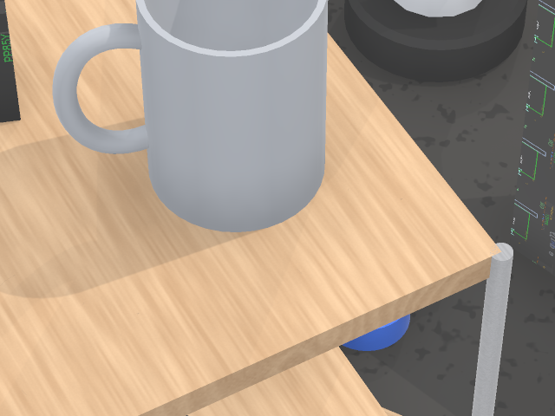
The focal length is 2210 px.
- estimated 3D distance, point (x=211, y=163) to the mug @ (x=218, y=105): 0.04 m
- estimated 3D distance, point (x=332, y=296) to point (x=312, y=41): 0.11 m
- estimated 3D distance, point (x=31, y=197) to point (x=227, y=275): 0.09 m
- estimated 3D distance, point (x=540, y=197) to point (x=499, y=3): 0.17 m
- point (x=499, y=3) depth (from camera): 1.29 m
